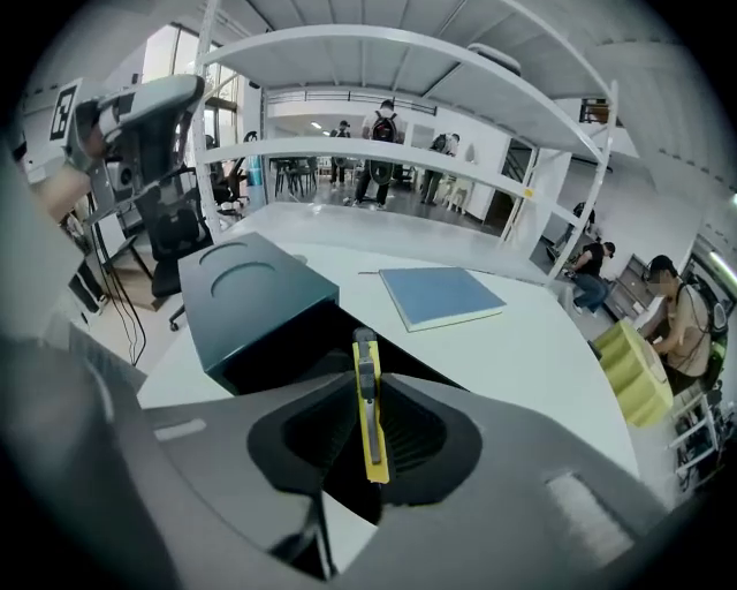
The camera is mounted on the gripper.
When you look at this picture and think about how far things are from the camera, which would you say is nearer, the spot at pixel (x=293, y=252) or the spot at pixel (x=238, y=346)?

the spot at pixel (x=238, y=346)

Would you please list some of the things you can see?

A book, a dark box, a utility knife, a shelf, chairs and people.

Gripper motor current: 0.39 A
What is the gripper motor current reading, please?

The gripper motor current reading is 0.39 A.

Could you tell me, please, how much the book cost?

I'm sorry, but the photo can't show how much the book cost.

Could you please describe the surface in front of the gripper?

It is a smooth white tabletop with a white metal shelf frame above it.

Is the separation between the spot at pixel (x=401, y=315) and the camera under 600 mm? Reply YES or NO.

YES

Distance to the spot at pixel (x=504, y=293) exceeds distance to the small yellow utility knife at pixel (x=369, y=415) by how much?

242 mm

